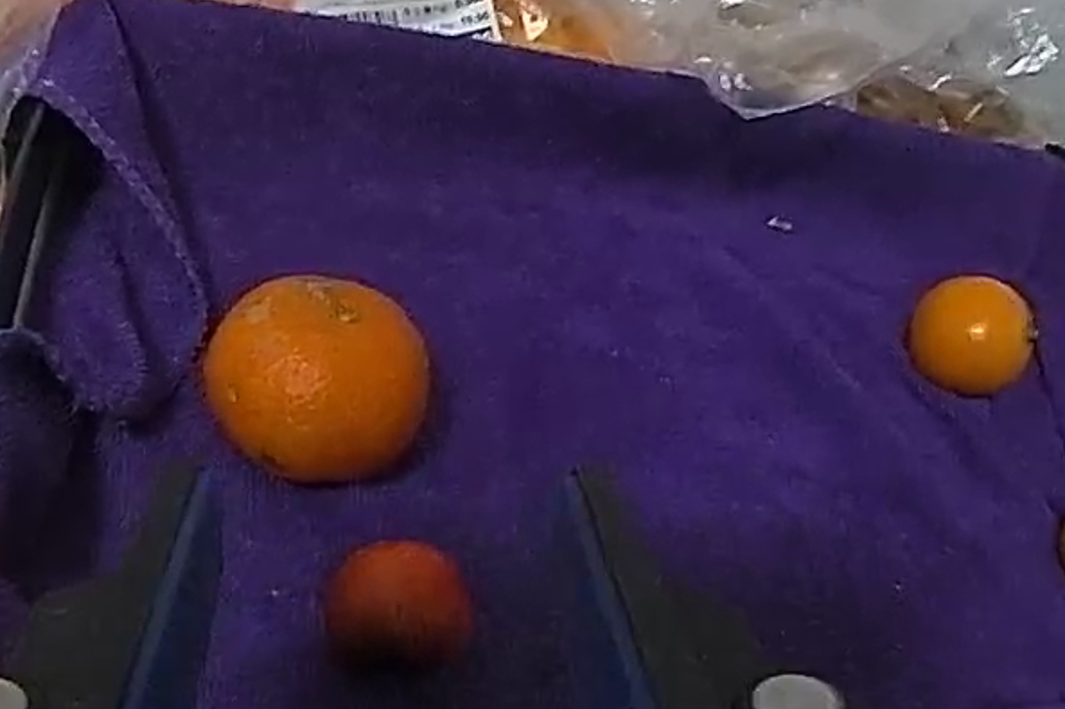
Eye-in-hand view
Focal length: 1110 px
Q: Suppose the photo fades out column by column, beginning on the left. Is the large orange at x=318, y=374 gone before the middle of the picture?
A: yes
Q: After a quarter turn clockwise of the image, which of the red fruit at x=399, y=609 or the large orange at x=318, y=374 lies closer to the right edge?
A: the large orange
Q: When sorting by increasing size, is it an error if the large orange at x=318, y=374 comes later than the red fruit at x=399, y=609?
A: no
Q: Which way should the wrist camera pan, left or right, to push the large orange at x=318, y=374 out of the image soonest?
A: right
Q: The left gripper takes the large orange at x=318, y=374 and the right gripper takes the red fruit at x=399, y=609, both held across their width. Which gripper is closed further, left arm or right arm?
A: right arm
